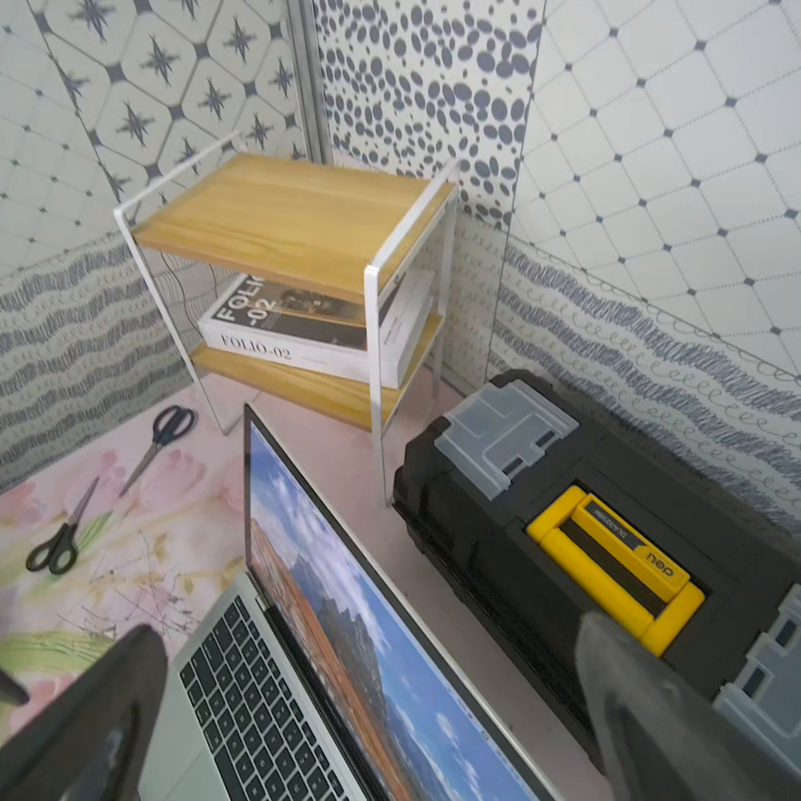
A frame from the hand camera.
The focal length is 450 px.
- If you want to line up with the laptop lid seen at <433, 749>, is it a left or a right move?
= right
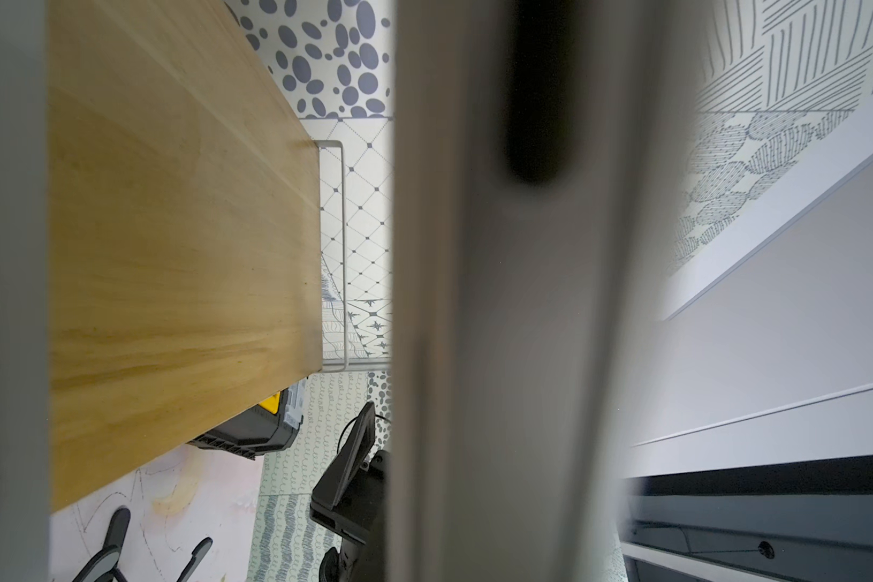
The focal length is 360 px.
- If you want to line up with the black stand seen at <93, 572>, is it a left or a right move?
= left
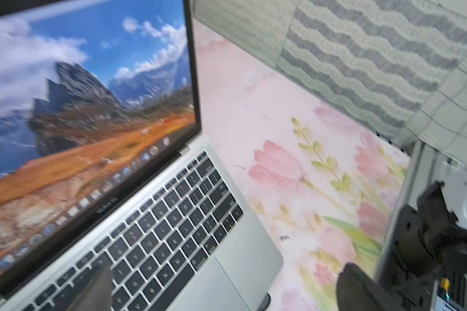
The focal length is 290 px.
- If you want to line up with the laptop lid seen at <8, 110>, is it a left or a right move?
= left
